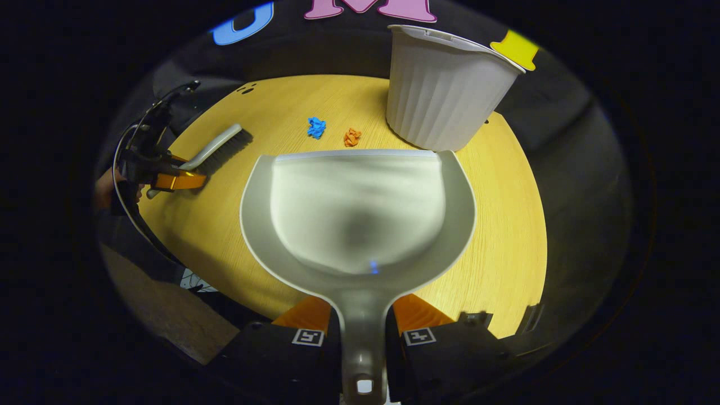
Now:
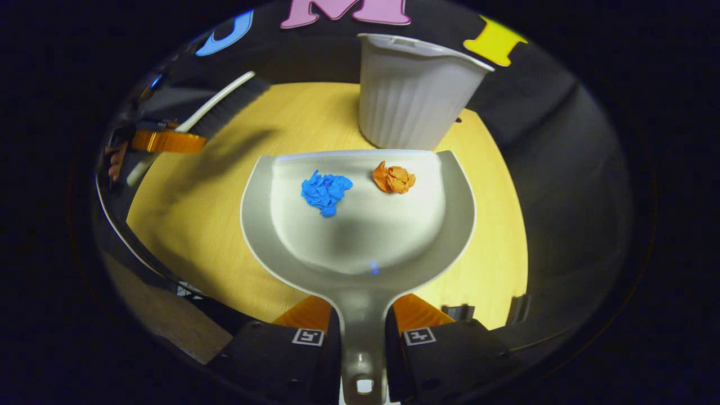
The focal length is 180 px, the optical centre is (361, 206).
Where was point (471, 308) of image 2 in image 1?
[489, 316]
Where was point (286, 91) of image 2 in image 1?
[310, 82]
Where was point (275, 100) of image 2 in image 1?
[298, 91]
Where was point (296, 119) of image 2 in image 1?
[320, 111]
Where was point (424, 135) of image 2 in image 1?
[454, 133]
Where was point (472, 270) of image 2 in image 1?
[494, 278]
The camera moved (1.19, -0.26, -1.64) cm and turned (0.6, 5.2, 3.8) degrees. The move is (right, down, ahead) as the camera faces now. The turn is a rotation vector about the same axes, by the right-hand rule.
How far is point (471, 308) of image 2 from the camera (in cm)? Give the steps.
Match in image 1: (489, 316)
Lens distortion: too large to triangulate
Estimated depth ~ 18.3 cm
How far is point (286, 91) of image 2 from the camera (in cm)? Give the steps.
Match in image 1: (310, 82)
Lens distortion: too large to triangulate
Estimated depth ~ 45.1 cm
